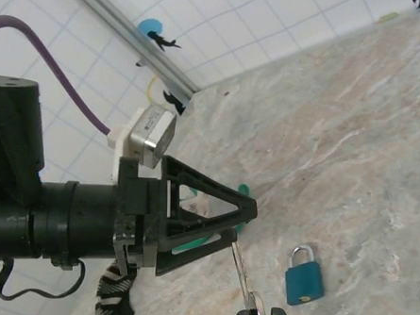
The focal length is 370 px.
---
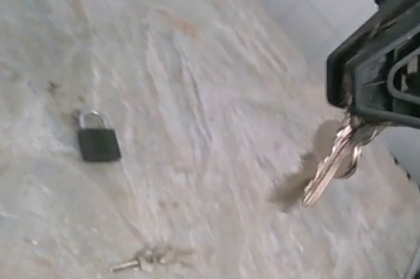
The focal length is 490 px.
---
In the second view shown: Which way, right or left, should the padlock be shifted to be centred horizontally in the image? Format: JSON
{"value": "right"}
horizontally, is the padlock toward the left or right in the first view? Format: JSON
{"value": "right"}
